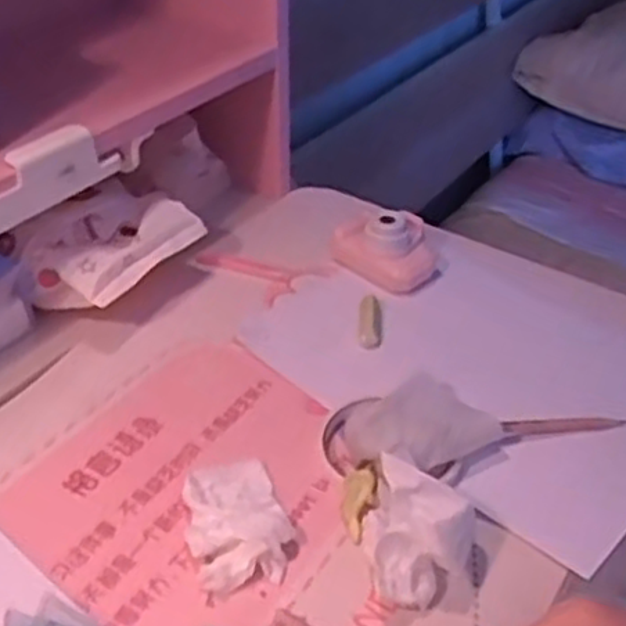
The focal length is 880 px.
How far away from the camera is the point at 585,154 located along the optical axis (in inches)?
59.66

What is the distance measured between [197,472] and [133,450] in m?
0.047

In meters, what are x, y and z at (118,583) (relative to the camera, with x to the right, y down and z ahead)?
(-0.102, 0.143, 0.482)

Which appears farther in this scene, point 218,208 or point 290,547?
point 218,208

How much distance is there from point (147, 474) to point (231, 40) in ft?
1.217

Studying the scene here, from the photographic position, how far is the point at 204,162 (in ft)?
2.454

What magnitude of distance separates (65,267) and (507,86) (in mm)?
1072

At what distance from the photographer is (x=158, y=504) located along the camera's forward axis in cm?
52.2

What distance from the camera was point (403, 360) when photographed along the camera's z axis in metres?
0.608

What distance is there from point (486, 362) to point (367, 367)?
0.272 ft

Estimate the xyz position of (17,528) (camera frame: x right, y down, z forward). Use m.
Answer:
(-0.163, 0.119, 0.508)

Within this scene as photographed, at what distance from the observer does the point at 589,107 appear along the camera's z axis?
1.468 meters

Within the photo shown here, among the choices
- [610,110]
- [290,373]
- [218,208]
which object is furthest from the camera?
[610,110]

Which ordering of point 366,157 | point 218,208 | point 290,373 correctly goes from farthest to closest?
point 366,157 → point 218,208 → point 290,373

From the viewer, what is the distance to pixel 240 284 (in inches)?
26.91

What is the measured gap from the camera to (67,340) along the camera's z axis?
633mm

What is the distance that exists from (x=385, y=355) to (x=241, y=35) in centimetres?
29.4

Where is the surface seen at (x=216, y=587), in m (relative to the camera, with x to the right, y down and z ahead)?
(-0.050, 0.143, 0.473)

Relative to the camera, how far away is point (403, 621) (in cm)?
46.2

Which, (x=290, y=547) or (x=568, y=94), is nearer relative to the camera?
(x=290, y=547)

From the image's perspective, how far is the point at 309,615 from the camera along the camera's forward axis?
1.534ft

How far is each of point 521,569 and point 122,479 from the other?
9.34 inches

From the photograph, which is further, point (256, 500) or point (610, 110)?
point (610, 110)
